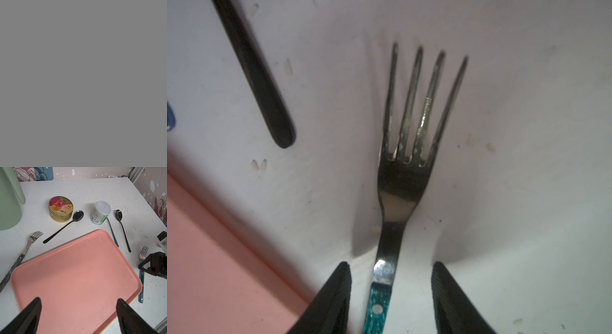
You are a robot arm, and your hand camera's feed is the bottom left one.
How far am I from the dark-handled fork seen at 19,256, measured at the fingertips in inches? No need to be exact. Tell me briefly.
Around 11 inches, I'd say.
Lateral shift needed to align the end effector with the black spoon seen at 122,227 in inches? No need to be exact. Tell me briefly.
Best guess: 8 inches to the right.
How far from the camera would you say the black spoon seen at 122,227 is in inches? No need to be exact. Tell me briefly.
Maybe 18 inches.
